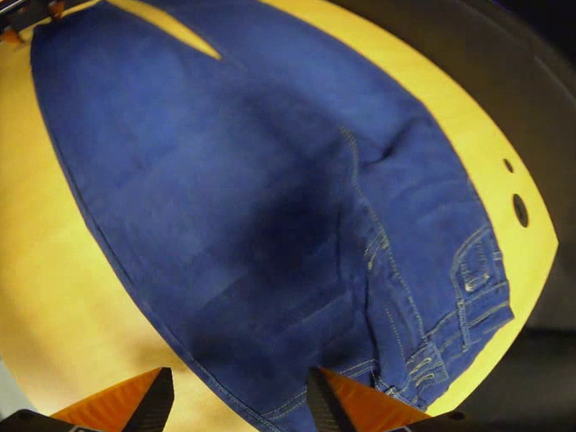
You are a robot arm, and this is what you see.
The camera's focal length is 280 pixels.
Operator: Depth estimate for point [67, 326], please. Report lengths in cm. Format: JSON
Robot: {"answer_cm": 13.4}
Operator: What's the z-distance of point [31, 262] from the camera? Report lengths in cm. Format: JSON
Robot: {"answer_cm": 13.6}
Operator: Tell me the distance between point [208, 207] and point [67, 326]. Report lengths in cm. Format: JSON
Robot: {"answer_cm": 14.8}
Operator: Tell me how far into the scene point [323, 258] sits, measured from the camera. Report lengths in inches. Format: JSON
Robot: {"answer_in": 7.4}
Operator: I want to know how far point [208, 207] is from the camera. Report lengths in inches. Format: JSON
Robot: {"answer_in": 6.9}
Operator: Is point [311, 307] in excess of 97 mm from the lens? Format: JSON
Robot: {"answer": true}
